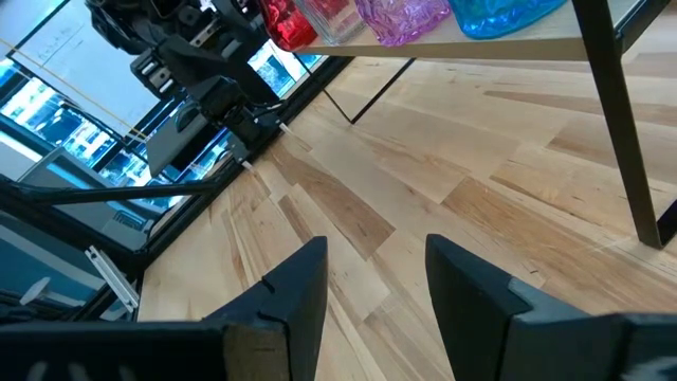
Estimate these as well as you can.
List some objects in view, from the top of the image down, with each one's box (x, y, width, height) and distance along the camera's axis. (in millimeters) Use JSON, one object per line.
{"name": "clear glass cup", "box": [294, 0, 71, 46], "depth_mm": 305}
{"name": "wooden shelf with black legs", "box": [303, 0, 374, 249], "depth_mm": 121}

